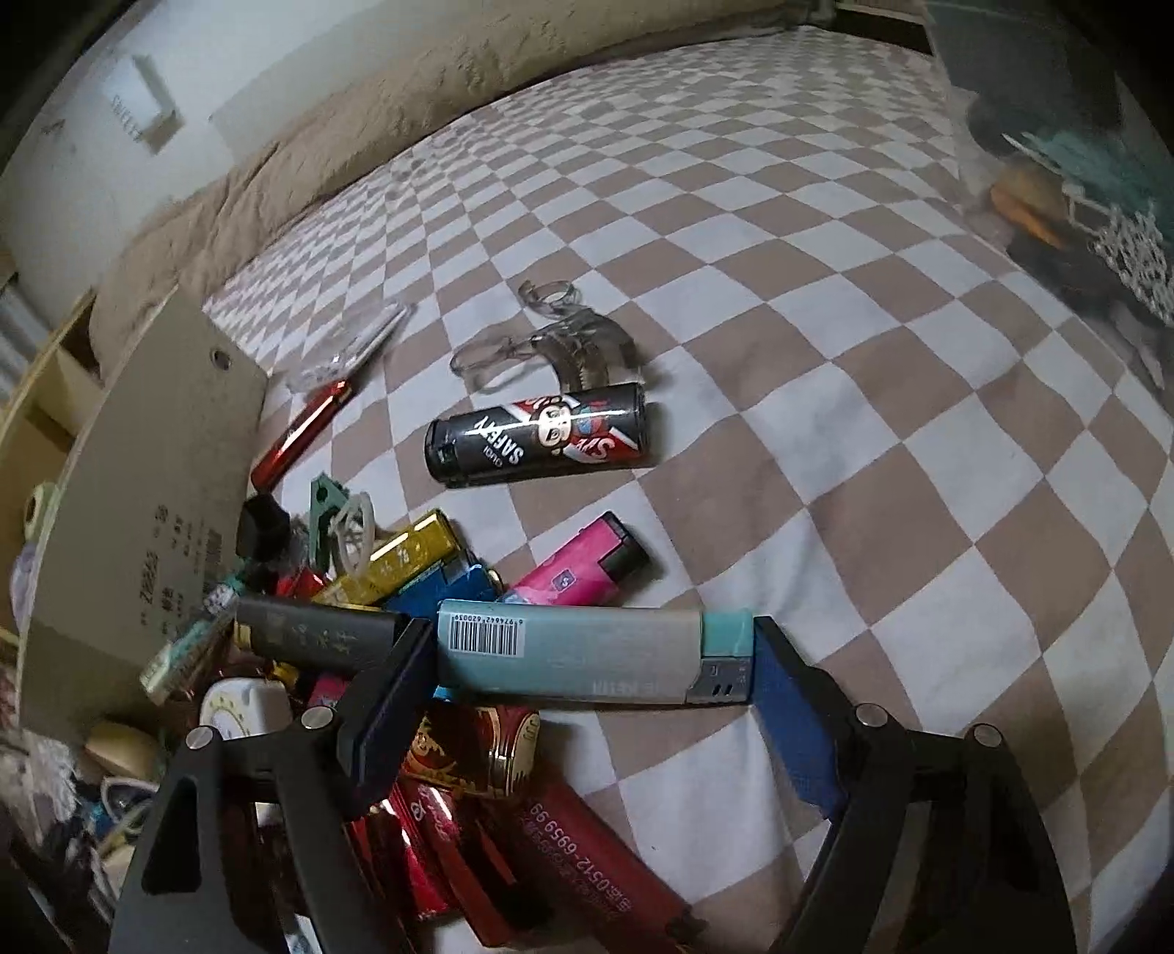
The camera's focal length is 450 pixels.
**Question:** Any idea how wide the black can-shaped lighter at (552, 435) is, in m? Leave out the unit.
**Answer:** 0.026

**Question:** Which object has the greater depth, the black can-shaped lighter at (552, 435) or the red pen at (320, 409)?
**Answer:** red pen

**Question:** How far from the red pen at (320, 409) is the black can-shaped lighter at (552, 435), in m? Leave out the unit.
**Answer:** 0.156

